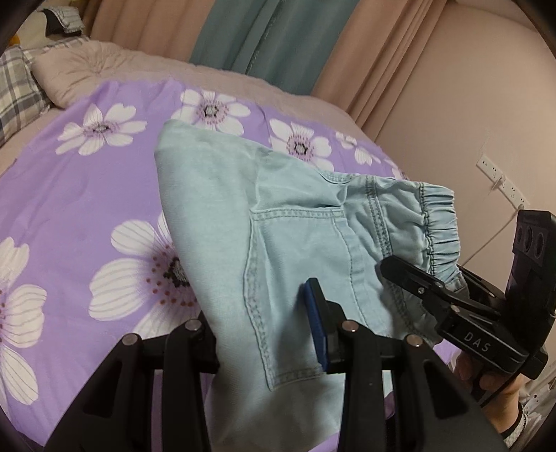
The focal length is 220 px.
Give me the range from the camera to the spot at pixel (x=101, y=254). The depth at the spot at pixel (x=101, y=254) is 20.6 cm.
How far apart are the spot at pixel (x=329, y=283) and the spot at pixel (x=101, y=254) in real space, point to point? The distance of the spot at pixel (x=329, y=283) from the spot at pixel (x=101, y=254) is about 26.3 cm.
Between the spot at pixel (x=448, y=228) and the spot at pixel (x=219, y=292), how far is it? The spot at pixel (x=219, y=292) and the spot at pixel (x=448, y=228) are 16.4 cm apart.
For this image, determine the depth of the spot at pixel (x=146, y=130). In camera coordinates, the spot at pixel (x=146, y=130) has a depth of 44.2 cm.
Does the spot at pixel (x=130, y=142) or the spot at pixel (x=448, y=228) sit farther from the camera? Of the spot at pixel (x=130, y=142) and the spot at pixel (x=448, y=228), the one farther from the camera is the spot at pixel (x=130, y=142).
Depth to the spot at pixel (x=329, y=283), please. The depth at the spot at pixel (x=329, y=283) is 13.2 cm.
